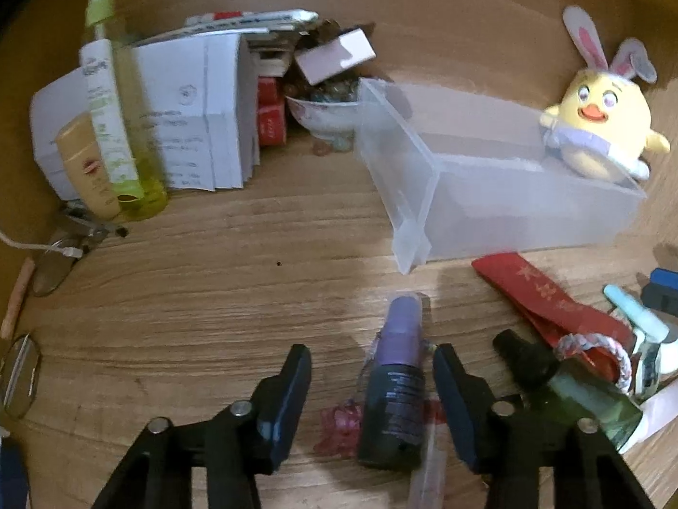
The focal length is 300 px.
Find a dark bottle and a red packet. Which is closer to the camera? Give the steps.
Dark bottle: at (393, 414), depth ≈ 10.6 cm
Red packet: at (543, 303), depth ≈ 16.6 cm
Depths: 10.6 < 16.6
Closer: dark bottle
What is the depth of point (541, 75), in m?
0.32
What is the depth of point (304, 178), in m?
0.24
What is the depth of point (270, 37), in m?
0.15
